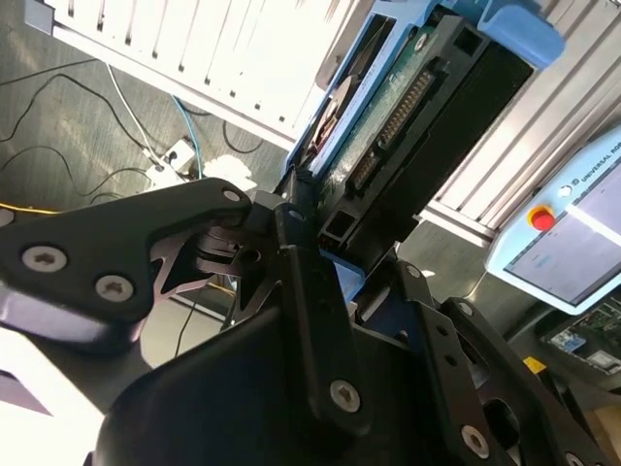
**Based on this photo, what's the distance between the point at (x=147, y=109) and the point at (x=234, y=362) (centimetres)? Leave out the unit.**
159.0

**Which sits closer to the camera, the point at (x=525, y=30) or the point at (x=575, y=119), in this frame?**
point at (x=525, y=30)

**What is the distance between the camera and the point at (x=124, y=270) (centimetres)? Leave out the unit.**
7.2

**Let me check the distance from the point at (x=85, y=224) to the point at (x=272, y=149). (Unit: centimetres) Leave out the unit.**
146.4

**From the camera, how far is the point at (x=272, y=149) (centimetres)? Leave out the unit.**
150.2

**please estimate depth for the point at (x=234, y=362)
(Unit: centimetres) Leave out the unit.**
6.9

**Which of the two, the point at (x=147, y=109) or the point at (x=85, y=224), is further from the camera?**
point at (x=147, y=109)

